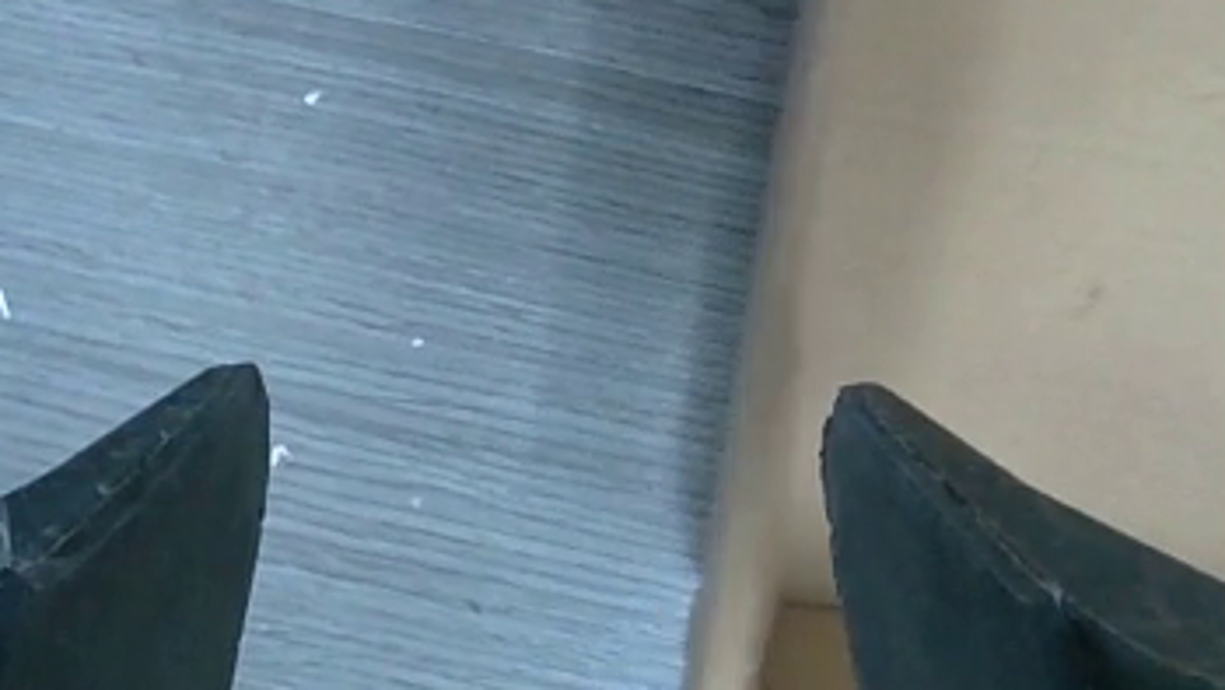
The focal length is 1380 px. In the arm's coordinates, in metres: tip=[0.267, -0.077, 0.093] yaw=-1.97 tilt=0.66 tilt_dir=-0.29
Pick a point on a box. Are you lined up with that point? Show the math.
Box: at (1223, 155)
Spot straight below the gripper: (578, 222)
Error right in the image ~ 0.102 m
Error up in the image ~ 0.015 m
Image right, in the arm's axes = (cos(yaw), sin(yaw)) = (cos(-1.97), sin(-1.97)) = (-0.389, -0.921)
Image up, in the arm's axes = (-sin(yaw), cos(yaw)) = (0.921, -0.389)
Move = error right * image right + error up * image up = 0.102 * (-0.389, -0.921) + 0.015 * (0.921, -0.389) = (-0.026, -0.100) m
New position = tip + move = (0.267, -0.077) + (-0.026, -0.100) = (0.241, -0.177) m
Distance to move = sqrt((-0.026)**2 + (-0.100)**2) = 0.103 m
Lined up (within 0.02 m)? 0.103 >= 0.02, so no
